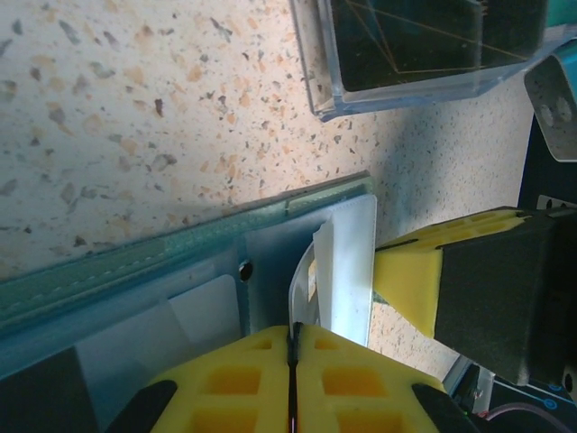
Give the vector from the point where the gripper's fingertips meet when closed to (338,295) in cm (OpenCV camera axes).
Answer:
(1.9, -0.3, 4.7)

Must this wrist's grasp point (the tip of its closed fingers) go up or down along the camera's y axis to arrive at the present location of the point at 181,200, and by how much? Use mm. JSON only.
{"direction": "up", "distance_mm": 38}

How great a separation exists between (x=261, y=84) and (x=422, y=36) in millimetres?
46

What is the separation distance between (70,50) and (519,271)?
0.140 m

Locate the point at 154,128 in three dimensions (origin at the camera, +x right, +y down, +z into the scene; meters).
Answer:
(-0.029, -0.019, 0.077)

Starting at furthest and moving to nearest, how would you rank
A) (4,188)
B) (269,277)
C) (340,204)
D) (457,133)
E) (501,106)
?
(501,106), (457,133), (340,204), (269,277), (4,188)

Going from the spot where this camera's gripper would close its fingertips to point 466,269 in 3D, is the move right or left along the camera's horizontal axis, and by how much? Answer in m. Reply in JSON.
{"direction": "right", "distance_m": 0.063}

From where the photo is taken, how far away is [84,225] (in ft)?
0.228

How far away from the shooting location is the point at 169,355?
0.276 ft

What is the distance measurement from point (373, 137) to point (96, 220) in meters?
0.116

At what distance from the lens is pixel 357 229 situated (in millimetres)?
143

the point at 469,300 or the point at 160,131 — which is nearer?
the point at 160,131

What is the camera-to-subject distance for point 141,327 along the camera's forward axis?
78 mm

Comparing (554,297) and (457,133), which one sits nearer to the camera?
(554,297)

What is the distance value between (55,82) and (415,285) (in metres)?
0.130

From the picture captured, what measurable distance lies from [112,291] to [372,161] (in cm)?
11.7

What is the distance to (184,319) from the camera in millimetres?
86

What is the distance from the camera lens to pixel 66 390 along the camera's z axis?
68 millimetres

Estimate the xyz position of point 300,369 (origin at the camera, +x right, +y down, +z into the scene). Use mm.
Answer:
(2, 29, 67)

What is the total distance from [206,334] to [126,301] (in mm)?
25

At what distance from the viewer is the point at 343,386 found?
69 mm

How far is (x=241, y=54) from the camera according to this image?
91 mm

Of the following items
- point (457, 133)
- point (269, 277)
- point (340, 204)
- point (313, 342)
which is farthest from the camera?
point (457, 133)

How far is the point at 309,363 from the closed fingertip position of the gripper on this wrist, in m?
0.024

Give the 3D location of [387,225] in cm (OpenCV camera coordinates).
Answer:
(5.0, 0.5, 17.7)

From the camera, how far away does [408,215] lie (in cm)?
19.7

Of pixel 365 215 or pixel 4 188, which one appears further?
pixel 365 215
